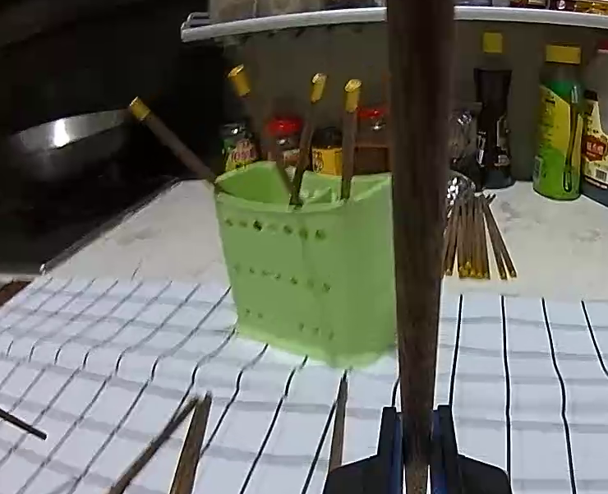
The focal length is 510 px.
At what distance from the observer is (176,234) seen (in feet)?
2.354

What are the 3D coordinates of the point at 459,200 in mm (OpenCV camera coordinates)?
(213, -67, 675)

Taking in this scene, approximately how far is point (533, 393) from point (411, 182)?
304 mm

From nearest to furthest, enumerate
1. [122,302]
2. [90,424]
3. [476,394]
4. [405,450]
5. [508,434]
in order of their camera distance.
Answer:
[405,450] < [508,434] < [476,394] < [90,424] < [122,302]

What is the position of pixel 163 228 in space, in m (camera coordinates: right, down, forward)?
(-0.215, -0.030, 0.754)

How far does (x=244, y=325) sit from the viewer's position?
441 millimetres

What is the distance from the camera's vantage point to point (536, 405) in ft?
0.990

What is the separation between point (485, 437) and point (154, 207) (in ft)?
2.337

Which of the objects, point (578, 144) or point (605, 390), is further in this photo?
point (578, 144)

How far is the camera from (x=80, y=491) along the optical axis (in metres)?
0.284

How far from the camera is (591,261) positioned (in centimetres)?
50.2

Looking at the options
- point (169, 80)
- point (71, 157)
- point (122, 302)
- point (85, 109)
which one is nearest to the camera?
point (122, 302)

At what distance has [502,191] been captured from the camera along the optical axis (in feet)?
2.459

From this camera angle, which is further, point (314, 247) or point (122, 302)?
point (122, 302)

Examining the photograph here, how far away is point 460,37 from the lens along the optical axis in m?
0.724

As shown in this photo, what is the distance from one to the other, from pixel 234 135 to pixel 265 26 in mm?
218

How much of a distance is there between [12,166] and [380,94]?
0.619 m

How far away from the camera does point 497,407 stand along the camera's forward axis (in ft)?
1.012

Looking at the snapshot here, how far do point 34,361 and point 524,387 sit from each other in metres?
0.431

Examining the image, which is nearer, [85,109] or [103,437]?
[103,437]

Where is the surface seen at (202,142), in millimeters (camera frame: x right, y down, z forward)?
(-199, -199, 948)

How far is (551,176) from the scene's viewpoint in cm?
69.7

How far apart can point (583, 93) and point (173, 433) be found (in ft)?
2.265
